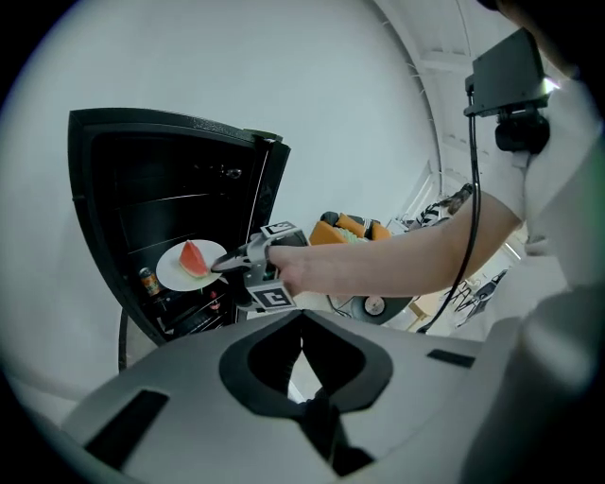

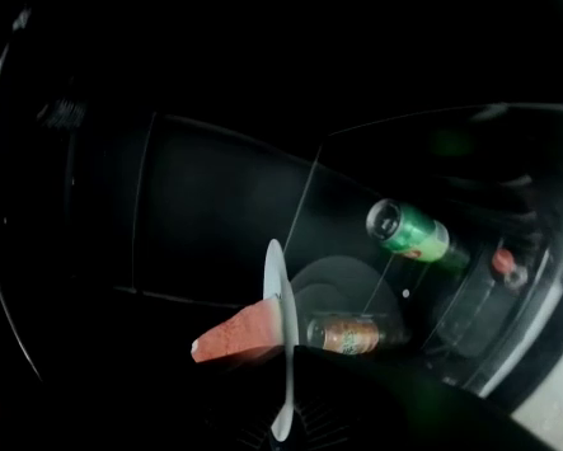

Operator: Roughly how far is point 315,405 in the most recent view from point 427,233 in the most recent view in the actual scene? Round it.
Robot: Somewhere around 23 cm.
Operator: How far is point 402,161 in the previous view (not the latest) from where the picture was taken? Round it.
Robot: I'd say 185 cm.
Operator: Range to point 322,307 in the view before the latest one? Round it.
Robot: Roughly 132 cm from the viewpoint.
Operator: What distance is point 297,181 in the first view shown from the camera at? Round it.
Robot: Estimated at 116 cm.
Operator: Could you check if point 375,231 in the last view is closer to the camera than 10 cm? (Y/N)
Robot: N.
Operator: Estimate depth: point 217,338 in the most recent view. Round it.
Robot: Estimated at 12 cm.
